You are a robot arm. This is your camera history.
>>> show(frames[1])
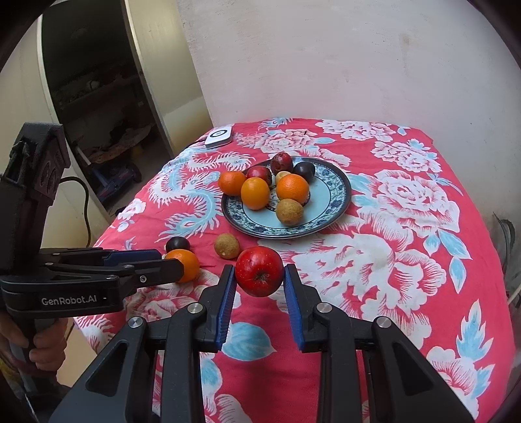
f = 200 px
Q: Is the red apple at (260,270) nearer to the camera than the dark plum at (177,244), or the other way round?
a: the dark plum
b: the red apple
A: b
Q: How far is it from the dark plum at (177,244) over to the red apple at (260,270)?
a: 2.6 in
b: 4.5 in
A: b
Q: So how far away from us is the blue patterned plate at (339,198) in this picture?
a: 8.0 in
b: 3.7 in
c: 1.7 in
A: a
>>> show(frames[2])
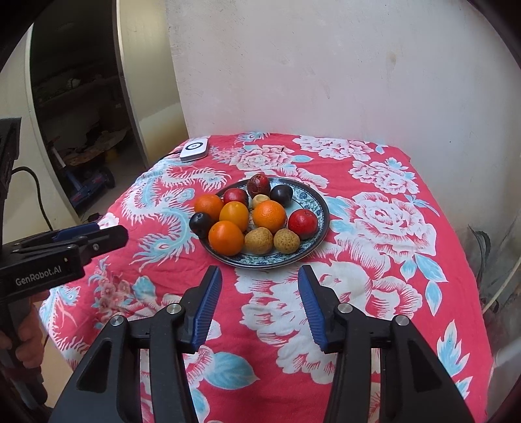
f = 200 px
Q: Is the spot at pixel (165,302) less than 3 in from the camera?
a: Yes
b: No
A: b
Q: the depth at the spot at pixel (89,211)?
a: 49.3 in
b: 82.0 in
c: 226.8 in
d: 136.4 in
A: a
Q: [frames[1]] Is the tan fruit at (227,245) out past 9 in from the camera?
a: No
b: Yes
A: a
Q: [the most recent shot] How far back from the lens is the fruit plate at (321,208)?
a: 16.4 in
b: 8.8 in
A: b
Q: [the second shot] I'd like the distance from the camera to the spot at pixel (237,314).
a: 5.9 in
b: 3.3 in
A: a
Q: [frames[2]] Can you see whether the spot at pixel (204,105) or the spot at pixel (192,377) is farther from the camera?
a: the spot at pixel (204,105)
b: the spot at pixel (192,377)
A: a
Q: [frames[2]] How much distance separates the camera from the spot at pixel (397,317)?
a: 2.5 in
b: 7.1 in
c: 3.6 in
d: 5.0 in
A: a
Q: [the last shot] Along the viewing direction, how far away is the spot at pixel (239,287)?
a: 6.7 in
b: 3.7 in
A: a
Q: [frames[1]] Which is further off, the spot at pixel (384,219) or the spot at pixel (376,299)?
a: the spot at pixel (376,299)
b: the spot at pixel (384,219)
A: b
